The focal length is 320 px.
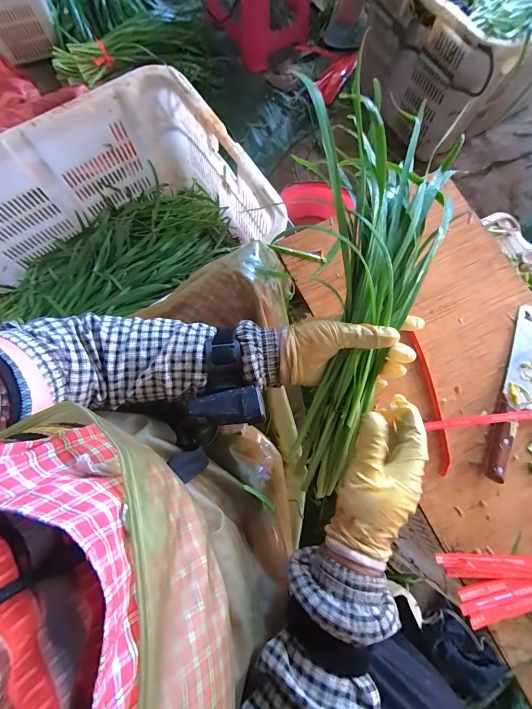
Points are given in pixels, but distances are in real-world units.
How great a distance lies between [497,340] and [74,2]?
1.588m

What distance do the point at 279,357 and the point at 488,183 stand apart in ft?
3.639

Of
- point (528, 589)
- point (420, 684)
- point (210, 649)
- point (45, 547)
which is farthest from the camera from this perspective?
point (528, 589)

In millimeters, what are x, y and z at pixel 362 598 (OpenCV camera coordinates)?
(77, 194, 253)

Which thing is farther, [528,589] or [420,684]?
[528,589]

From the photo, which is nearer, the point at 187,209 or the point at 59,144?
the point at 59,144

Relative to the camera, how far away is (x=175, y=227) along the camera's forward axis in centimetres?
79.4

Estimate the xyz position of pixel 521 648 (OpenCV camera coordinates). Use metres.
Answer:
(0.330, 0.380, 0.411)

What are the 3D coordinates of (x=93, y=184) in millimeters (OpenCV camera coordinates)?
(-404, -398, 746)

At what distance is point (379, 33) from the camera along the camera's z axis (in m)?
0.865

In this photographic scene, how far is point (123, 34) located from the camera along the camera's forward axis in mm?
927

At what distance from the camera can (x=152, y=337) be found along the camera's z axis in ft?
1.061

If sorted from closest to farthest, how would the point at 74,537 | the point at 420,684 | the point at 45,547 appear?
the point at 74,537
the point at 45,547
the point at 420,684

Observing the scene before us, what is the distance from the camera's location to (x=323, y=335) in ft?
1.066

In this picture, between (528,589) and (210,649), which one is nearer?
(210,649)

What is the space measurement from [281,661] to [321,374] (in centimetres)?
24.7

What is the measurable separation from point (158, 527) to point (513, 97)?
4.453 feet

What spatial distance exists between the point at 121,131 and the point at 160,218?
0.603 ft

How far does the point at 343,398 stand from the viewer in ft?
1.115

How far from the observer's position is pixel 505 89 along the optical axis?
847 millimetres

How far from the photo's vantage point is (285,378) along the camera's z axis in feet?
1.122

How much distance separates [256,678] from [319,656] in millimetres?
65

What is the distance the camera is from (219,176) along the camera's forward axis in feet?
2.355
